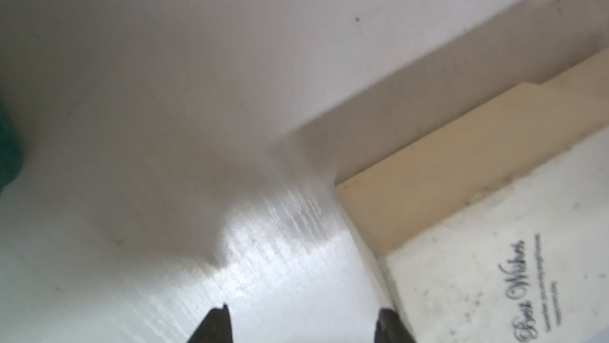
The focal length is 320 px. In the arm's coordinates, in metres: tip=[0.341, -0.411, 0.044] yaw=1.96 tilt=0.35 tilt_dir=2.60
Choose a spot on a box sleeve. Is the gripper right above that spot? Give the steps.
Box sleeve: at (509, 281)
Spot straight below the gripper: (286, 277)
Offset right in the image ~ 0.062 m
Offset up in the image ~ 0.010 m
Image right, in the arm's axes = (cos(yaw), sin(yaw)) = (cos(1.96), sin(1.96)) = (-0.379, 0.925)
Image up, in the arm's axes = (-sin(yaw), cos(yaw)) = (-0.925, -0.379)
Move = offset right * image right + offset up * image up = 0.062 * (-0.379, 0.925) + 0.010 * (-0.925, -0.379) = (-0.033, 0.054) m
New position = tip + move = (0.341, -0.411) + (-0.033, 0.054) = (0.308, -0.357) m
Length of the move = sqrt((-0.033)**2 + 0.054**2) = 0.063 m
Lined up (within 0.02 m)? 0.063 >= 0.02, so no
